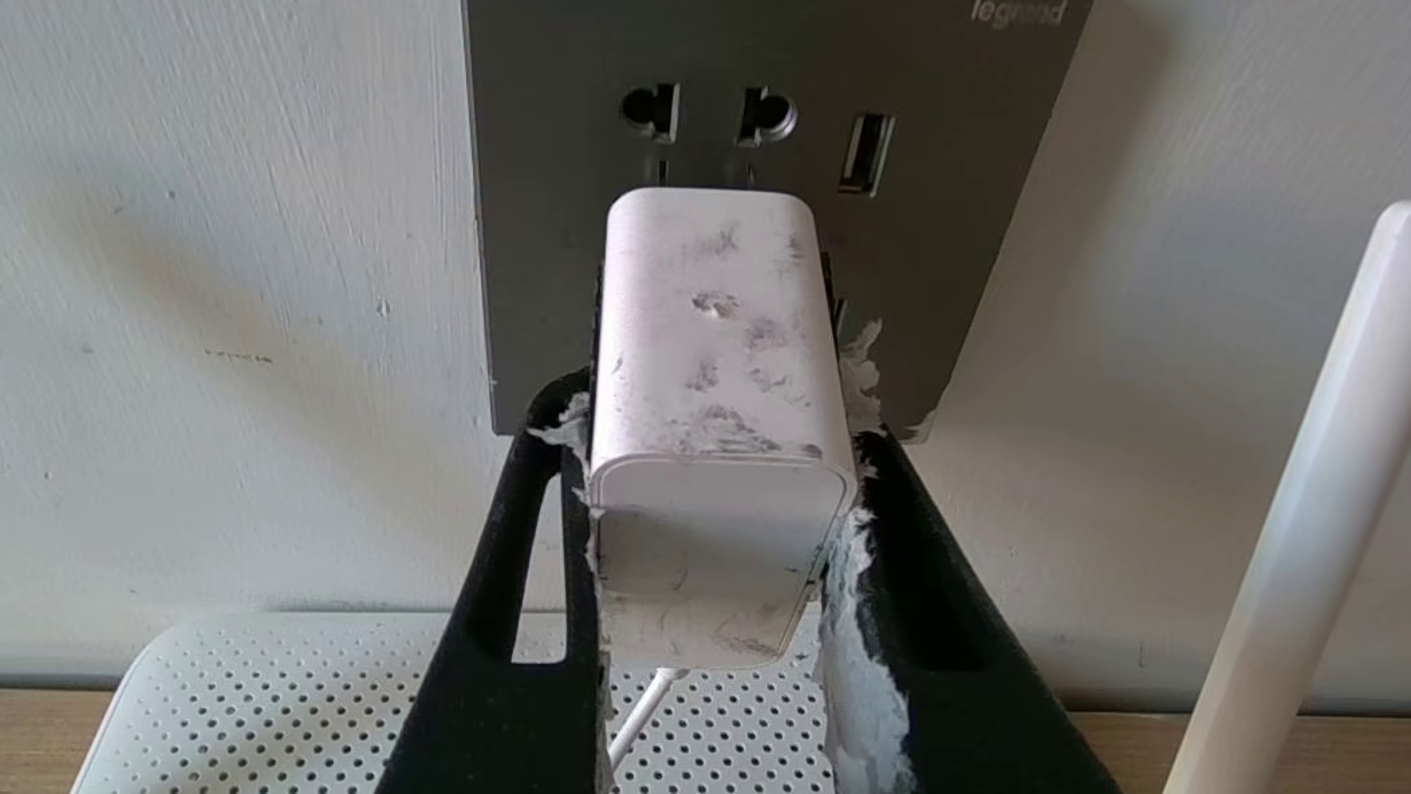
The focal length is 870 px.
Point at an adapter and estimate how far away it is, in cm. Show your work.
Pixel: (718, 376)
Opposite edges: (588, 438), (844, 411)
Apparent size = √((844 - 588)² + (438 - 411)²) = 257 px
Actual size ≈ 2.9 cm
Depth = focal length × actual size / apparent size = 870 × 2.9 / 257 = 9.8 cm
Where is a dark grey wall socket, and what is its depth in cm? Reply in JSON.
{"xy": [570, 149], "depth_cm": 13.4}
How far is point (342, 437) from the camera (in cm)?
18.6
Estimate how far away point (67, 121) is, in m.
0.142
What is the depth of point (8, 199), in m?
0.151
